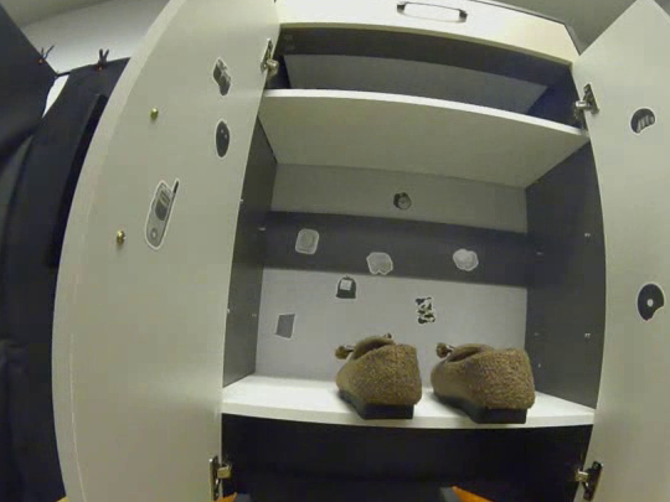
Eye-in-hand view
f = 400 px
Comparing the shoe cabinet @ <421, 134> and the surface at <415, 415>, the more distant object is the shoe cabinet @ <421, 134>.
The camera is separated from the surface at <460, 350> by 45.0 cm.
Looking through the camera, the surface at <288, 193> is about 74.4 cm away.
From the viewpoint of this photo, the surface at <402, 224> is 72.8 cm away.
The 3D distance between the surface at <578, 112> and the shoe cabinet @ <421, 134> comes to 25.4 cm.
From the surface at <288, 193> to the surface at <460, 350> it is 45.9 cm.
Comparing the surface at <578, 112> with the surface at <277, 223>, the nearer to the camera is the surface at <578, 112>.
